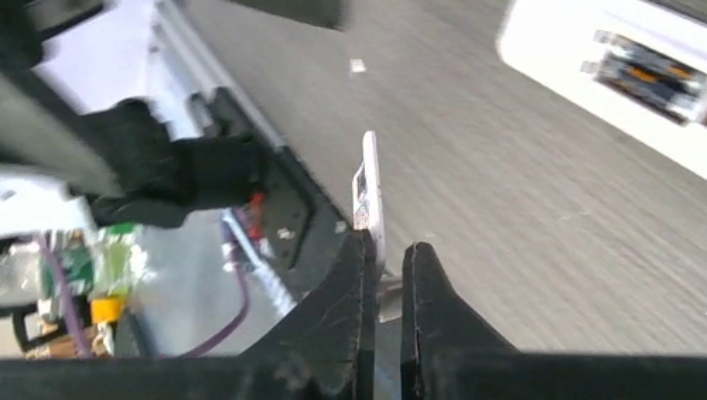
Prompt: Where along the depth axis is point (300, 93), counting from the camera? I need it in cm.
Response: 48.5 centimetres

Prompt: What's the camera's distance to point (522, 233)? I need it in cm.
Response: 31.0 centimetres

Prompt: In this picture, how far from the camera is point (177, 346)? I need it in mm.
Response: 784 millimetres

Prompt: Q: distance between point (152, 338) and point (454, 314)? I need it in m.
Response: 0.851 metres

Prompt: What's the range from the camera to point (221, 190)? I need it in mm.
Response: 514 millimetres

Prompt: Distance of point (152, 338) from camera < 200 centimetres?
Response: Yes

